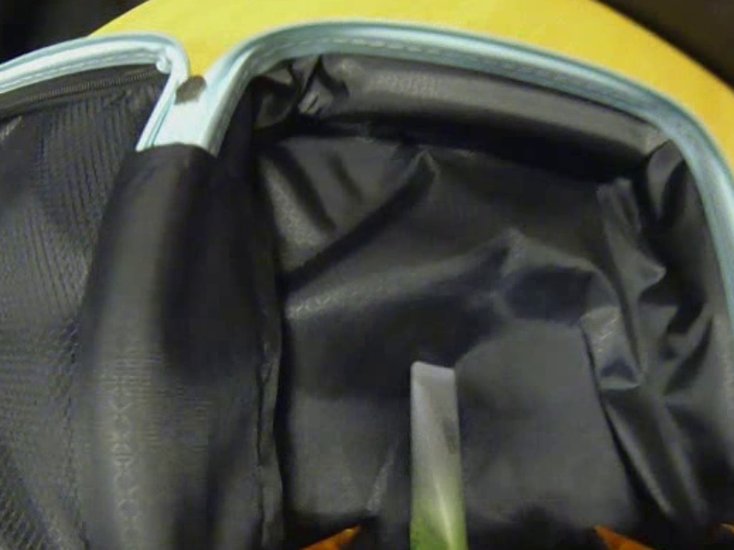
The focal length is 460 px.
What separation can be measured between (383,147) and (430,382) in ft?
0.396

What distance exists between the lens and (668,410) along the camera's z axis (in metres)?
0.165

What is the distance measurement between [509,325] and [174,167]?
151 mm

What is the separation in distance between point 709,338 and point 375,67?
0.649 ft

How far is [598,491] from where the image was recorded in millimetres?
160

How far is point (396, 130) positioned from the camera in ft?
0.642

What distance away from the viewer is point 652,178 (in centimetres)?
19.9

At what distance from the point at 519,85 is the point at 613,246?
10.4 centimetres

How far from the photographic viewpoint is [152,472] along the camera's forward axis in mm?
96

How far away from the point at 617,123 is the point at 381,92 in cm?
11.3

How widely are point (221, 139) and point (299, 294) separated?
7.5 centimetres

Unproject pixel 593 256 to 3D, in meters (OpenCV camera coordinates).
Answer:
(0.107, -0.013, 0.198)

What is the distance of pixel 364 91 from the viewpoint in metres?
0.177

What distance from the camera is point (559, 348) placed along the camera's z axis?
18.7cm

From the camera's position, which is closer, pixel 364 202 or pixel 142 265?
pixel 142 265

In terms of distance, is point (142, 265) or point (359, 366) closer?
point (142, 265)

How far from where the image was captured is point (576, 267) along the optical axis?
0.635 feet

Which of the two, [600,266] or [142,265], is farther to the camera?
[600,266]

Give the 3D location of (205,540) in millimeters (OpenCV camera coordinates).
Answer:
(-49, 76, 98)

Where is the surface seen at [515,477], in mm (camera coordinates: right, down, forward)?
(60, 96, 163)

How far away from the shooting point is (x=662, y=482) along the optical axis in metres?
0.152
